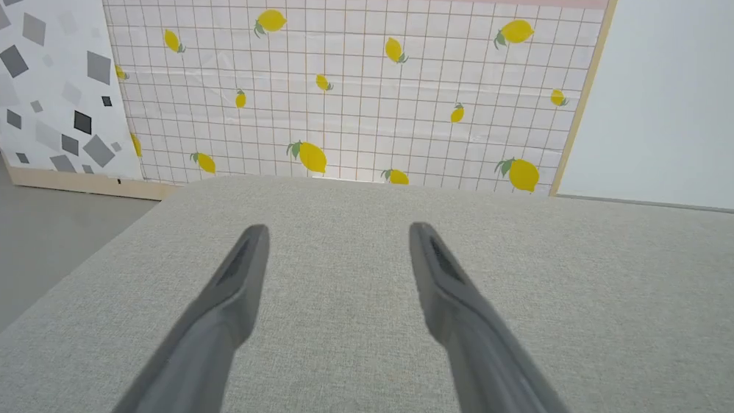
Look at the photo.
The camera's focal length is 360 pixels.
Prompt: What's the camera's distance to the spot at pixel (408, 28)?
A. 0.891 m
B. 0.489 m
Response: A

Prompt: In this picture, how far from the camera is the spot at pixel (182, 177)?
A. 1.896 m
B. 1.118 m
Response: B

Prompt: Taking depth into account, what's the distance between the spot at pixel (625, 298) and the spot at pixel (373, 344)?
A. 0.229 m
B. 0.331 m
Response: A

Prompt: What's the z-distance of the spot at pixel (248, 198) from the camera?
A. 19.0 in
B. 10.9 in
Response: A

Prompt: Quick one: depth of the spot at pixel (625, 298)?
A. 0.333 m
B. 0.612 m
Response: A

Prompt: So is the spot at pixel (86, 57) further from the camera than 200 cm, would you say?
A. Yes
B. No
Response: B

